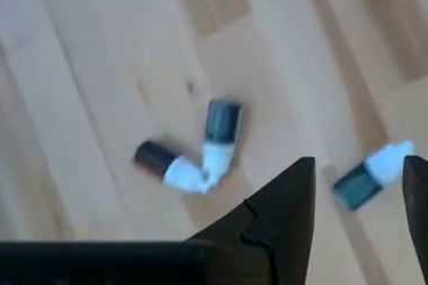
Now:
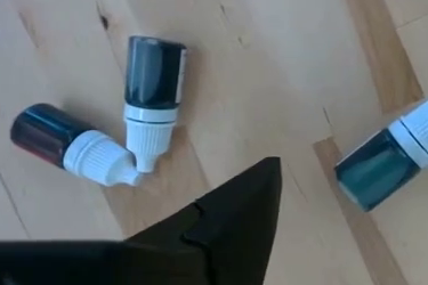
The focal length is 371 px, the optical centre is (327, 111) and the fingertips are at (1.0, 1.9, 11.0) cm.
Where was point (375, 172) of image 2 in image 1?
[357, 187]
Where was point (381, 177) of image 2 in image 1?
[361, 190]
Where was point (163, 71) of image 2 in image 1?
[230, 122]
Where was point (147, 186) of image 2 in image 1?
[213, 194]
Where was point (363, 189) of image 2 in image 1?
[350, 198]
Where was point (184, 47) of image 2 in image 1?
[241, 107]
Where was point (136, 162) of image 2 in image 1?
[207, 178]
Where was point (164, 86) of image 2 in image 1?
[230, 132]
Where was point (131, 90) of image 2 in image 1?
[209, 134]
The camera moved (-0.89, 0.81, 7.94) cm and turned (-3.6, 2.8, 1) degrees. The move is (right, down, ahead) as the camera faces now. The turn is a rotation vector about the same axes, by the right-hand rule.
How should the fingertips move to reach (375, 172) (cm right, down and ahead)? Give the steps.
Match in image 1: (357, 187)
Lens distortion: small
Without the rotation = (357, 187) rotated by (3.6, -2.8, -1) degrees = (340, 162)
Parallax in x = 340 - 375 = -35 px
Pixels from centre = 340 - 327 = 13 px
Depth = (focal length * move right - pixels from centre * move ahead) / parallax = (371 * (-0.89) - 13 * 7.94) / (-35) = (-330.19 - 103.22) / (-35) = -433.41 / (-35) = 12.4 cm
Right of the camera = (x - centre x) * depth / focal length = (375 - 327) * 12.4 / 371 = 1.6 cm
Down from the camera = (y - centre y) * depth / focal length = (172 - 111) * 12.4 / 371 = 2.0 cm
Offset = (right, down, depth) - fingertips = (1.6, 2.0, 12.4) - (1.0, 1.9, 11.0) = (0.6, 0.1, 1.4) cm
Between the fingers? maybe
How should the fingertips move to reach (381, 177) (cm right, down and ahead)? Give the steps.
Match in image 1: (361, 190)
Lens distortion: small
Without the rotation = (361, 190) rotated by (3.6, -2.8, -1) degrees = (344, 165)
Parallax in x = 344 - 381 = -37 px
Pixels from centre = 344 - 327 = 17 px
Depth = (focal length * move right - pixels from centre * move ahead) / parallax = (371 * (-0.89) - 17 * 7.94) / (-37) = (-330.19 - 134.98) / (-37) = -465.17 / (-37) = 12.6 cm
Right of the camera = (x - centre x) * depth / focal length = (381 - 327) * 12.6 / 371 = 1.8 cm
Down from the camera = (y - centre y) * depth / focal length = (177 - 111) * 12.6 / 371 = 2.2 cm
Offset = (right, down, depth) - fingertips = (1.8, 2.2, 12.6) - (1.0, 1.9, 11.0) = (0.8, 0.3, 1.6) cm
Between the fingers? maybe
